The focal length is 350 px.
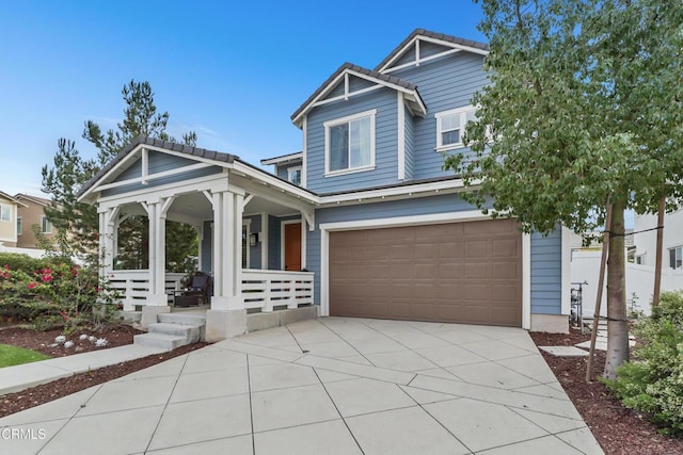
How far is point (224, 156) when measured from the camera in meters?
6.25

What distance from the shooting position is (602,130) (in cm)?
348

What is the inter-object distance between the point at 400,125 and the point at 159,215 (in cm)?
638

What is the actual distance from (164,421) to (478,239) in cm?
653

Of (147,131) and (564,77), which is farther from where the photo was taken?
(147,131)

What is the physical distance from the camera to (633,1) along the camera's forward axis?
371 centimetres

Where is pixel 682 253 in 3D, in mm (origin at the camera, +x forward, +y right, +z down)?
(10352, 10229, 768)

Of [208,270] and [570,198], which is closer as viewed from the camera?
[570,198]

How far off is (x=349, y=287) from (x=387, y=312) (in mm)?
1163

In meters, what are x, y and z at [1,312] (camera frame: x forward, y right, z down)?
(8.19, -8.06, 2.03)

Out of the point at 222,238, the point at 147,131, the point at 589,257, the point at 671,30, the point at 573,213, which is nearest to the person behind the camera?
the point at 671,30

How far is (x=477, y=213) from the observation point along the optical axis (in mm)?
7430

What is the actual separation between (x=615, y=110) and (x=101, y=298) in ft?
31.5

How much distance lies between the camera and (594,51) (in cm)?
381

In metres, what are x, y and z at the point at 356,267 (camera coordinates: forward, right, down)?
(8.80, 0.39, 1.03)

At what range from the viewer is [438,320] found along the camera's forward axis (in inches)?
308

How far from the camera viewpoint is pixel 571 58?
386 centimetres

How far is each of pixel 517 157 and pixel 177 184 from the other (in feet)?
20.6

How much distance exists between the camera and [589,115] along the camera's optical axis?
3549mm

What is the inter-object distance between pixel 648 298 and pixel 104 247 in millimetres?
13489

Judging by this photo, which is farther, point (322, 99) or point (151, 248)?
point (322, 99)

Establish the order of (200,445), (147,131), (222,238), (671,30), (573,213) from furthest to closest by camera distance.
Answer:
(147,131), (222,238), (573,213), (671,30), (200,445)

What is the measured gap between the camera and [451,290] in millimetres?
7695
